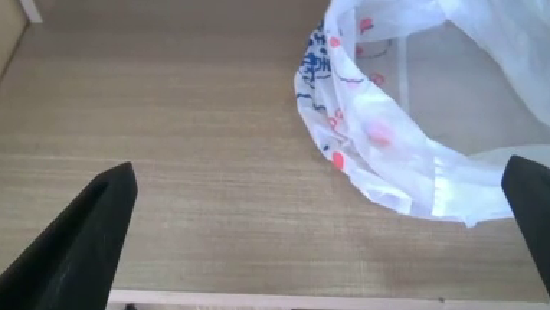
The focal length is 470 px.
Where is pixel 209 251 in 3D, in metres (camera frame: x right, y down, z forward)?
(-0.055, 0.082, 0.391)

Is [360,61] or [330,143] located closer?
[330,143]

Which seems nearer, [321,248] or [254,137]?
[321,248]

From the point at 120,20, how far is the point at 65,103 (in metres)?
0.133

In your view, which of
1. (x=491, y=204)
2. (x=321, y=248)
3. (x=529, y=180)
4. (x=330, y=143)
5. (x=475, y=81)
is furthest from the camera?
(x=475, y=81)

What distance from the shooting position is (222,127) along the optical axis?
0.472 m

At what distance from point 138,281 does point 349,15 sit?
318mm

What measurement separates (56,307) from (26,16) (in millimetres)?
564

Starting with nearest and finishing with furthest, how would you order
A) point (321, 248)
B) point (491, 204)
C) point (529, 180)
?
point (529, 180)
point (491, 204)
point (321, 248)

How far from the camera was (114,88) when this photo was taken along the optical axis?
50.0 centimetres

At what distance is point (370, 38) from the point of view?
0.546 metres

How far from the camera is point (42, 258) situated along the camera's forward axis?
0.091 m

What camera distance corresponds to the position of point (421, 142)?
370mm

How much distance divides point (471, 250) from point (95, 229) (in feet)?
1.210

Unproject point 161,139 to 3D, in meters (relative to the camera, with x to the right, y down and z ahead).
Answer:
(-0.109, -0.014, 0.461)

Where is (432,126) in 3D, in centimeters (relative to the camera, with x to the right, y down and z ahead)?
(15.8, -2.7, 47.8)

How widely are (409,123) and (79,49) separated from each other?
36.9 cm

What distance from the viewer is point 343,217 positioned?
0.415 meters

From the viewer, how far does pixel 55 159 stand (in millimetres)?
444

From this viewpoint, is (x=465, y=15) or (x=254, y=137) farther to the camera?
(x=465, y=15)

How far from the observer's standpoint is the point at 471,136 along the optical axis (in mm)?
471

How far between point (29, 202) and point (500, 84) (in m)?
0.482

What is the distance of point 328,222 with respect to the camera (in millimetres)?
410
